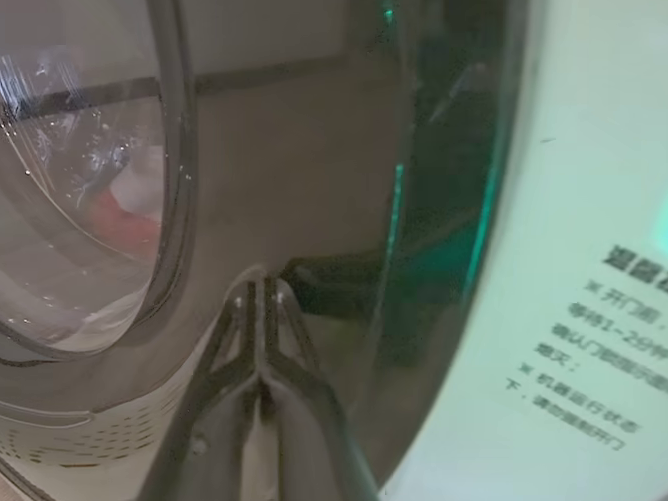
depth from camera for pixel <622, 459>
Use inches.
4.8 inches.
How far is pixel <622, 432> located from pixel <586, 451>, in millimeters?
10 millimeters.
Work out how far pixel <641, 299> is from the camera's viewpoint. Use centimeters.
10.3 centimeters.
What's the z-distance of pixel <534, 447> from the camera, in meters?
0.129 meters.
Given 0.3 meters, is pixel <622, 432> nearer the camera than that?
Yes.
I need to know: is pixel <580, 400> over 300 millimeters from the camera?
No.
